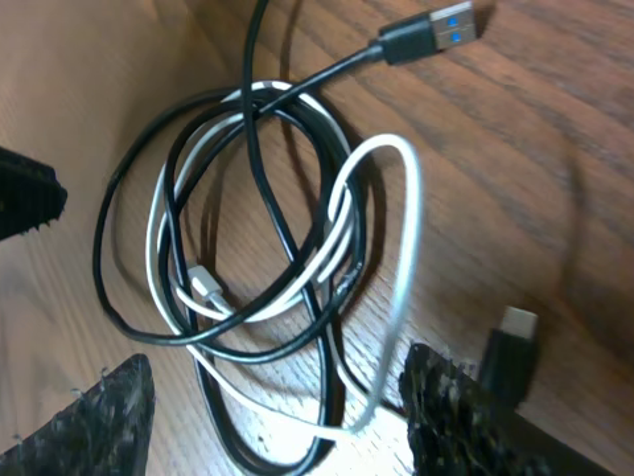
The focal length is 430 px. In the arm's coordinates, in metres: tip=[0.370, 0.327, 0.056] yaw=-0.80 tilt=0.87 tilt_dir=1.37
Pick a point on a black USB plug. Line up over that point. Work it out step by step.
Black USB plug: pixel (436, 31)
Going straight down, the gripper lands at: (368, 378)
Gap right in the image ~ 0.036 m
Gap up in the image ~ 0.112 m
Image right, in the arm's axes = (cos(yaw), sin(yaw)) = (cos(-0.80), sin(-0.80)) = (0.697, -0.717)
Image up, in the arm's axes = (-sin(yaw), cos(yaw)) = (0.717, 0.697)
Move = gap right * image right + gap up * image up = 0.036 * (0.697, -0.717) + 0.112 * (0.717, 0.697) = (0.105, 0.052) m
New position = tip + move = (0.370, 0.327) + (0.105, 0.052) = (0.475, 0.379) m
Distance to move = sqrt(0.105**2 + 0.052**2) = 0.117 m
Lined up before moving (within 0.02 m)? 0.117 >= 0.02, so no
